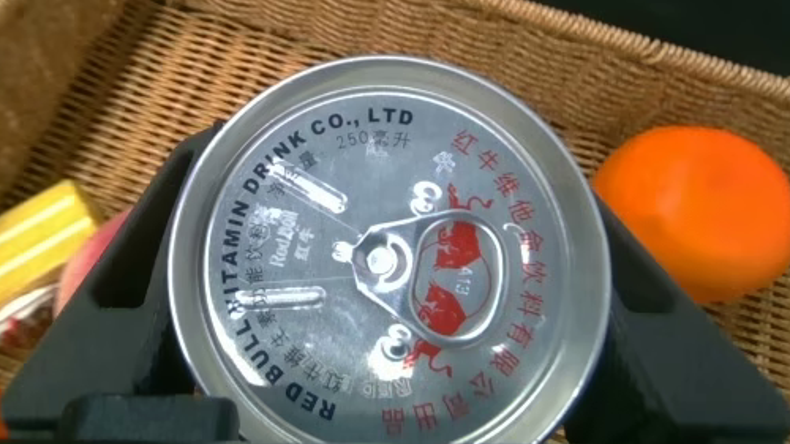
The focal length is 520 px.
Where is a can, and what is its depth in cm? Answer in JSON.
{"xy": [387, 261], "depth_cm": 8.5}
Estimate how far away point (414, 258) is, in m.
0.084
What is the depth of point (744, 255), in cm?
19.0
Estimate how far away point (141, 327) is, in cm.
7.7
